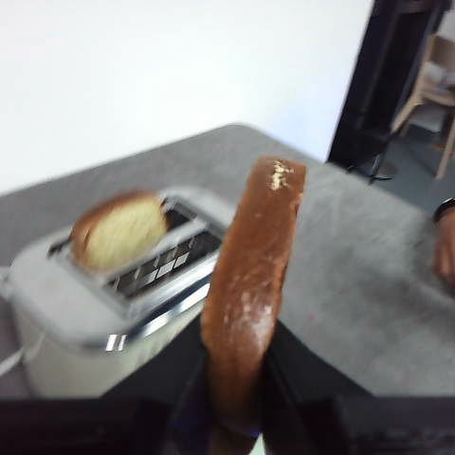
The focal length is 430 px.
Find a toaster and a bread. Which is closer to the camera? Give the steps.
Toaster: at (93, 326), depth ≈ 35.0 cm
Bread: at (123, 227), depth ≈ 42.0 cm
Comparison: 35.0 < 42.0
Answer: toaster
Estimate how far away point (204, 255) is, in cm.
43.4
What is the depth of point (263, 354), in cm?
9.4
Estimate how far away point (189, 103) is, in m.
1.00
